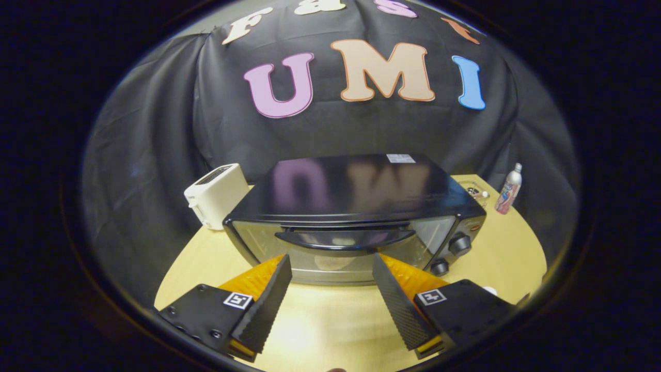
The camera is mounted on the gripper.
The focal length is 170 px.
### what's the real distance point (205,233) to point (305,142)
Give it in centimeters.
About 53.0 centimeters, straight-line.

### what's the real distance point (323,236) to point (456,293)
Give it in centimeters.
About 12.4 centimeters, straight-line.

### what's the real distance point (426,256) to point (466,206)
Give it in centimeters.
About 9.7 centimeters, straight-line.

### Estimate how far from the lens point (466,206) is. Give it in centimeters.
I'd say 15.3 centimeters.

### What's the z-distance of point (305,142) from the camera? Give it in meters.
Its depth is about 0.628 meters.

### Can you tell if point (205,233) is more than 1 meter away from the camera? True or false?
false

